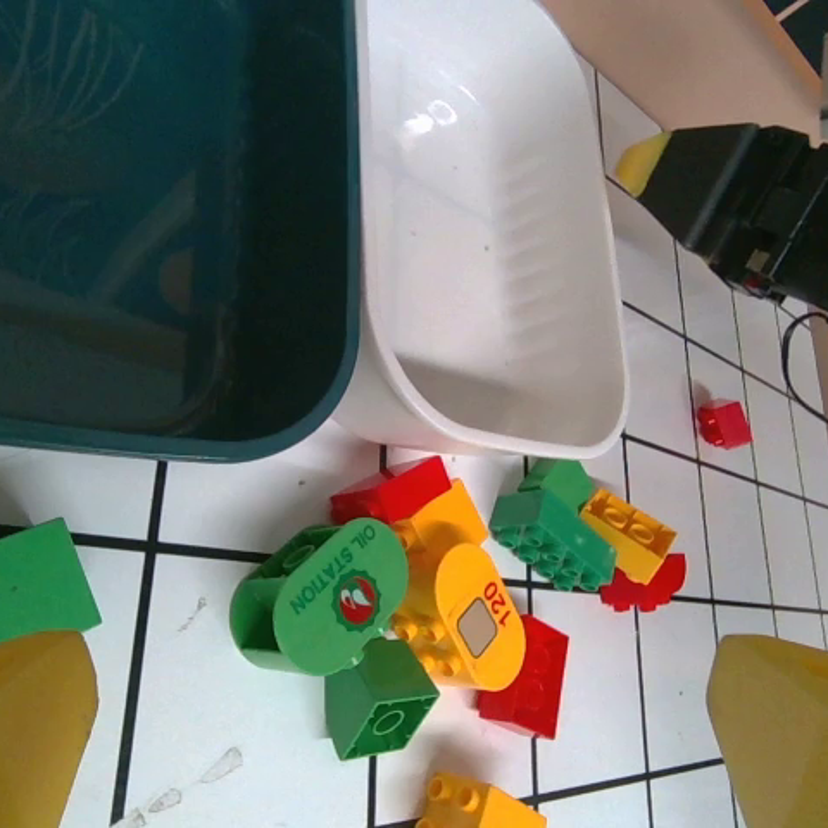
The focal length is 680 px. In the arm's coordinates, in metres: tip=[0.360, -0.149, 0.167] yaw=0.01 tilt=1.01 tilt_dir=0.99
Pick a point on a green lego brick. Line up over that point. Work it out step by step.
Green lego brick: at (378, 699)
Going straight down, the gripper lands at: (56, 652)
Gap right in the image ≈ 0.101 m
Gap up in the image ≈ -0.016 m
Image right, in the arm's axes = (cos(yaw), sin(yaw)) = (cos(0.01), sin(0.01)) = (1.000, 0.010)
Image up, in the arm's axes = (-sin(yaw), cos(yaw)) = (-0.010, 1.000)
Move = gap right × image right + gap up × image up = 0.101 × (1.000, 0.010) + (-0.016) × (-0.010, 1.000) = (0.101, -0.015) m
Goal = tip + move = (0.360, -0.149) + (0.101, -0.015) = (0.461, -0.164) m
Distance to move = √(0.101² + (-0.015)²) = 0.102 m
Already lined up (within 0.02 m)? 0.102 ≥ 0.02, so no
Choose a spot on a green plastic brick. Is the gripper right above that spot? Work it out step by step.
Green plastic brick: at (535, 525)
Going straight down, the gripper lands at: (56, 652)
Gap right in the image ≈ 0.196 m
Gap up in the image ≈ 0.055 m
Image right, in the arm's axes = (cos(yaw), sin(yaw)) = (cos(0.01), sin(0.01)) = (1.000, 0.010)
Image up, in the arm's axes = (-sin(yaw), cos(yaw)) = (-0.010, 1.000)
Move = gap right × image right + gap up × image up = 0.196 × (1.000, 0.010) + 0.055 × (-0.010, 1.000) = (0.195, 0.057) m
Goal = tip + move = (0.360, -0.149) + (0.195, 0.057) = (0.555, -0.092) m
Distance to move = √(0.195² + 0.057²) = 0.203 m
Lined up (within 0.02 m)? 0.203 ≥ 0.02, so no
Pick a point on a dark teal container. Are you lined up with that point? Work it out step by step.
Dark teal container: at (102, 194)
Going straight down, the gripper lands at: (56, 652)
Gap right in the image ≈ -0.008 m, after correcting for the viewing angle (in raw pixels, the point is right of the landing spot)
Gap up in the image ≈ 0.156 m
Image right, in the arm's axes = (cos(yaw), sin(yaw)) = (cos(0.01), sin(0.01)) = (1.000, 0.010)
Image up, in the arm's axes = (-sin(yaw), cos(yaw)) = (-0.010, 1.000)
Move = gap right × image right + gap up × image up = -0.008 × (1.000, 0.010) + 0.156 × (-0.010, 1.000) = (-0.010, 0.156) m
Goal = tip + move = (0.360, -0.149) + (-0.010, 0.156) = (0.350, 0.007) m
Distance to move = √((-0.010)² + 0.156²) = 0.156 m
Lined up (within 0.02 m)? 0.156 ≥ 0.02, so no
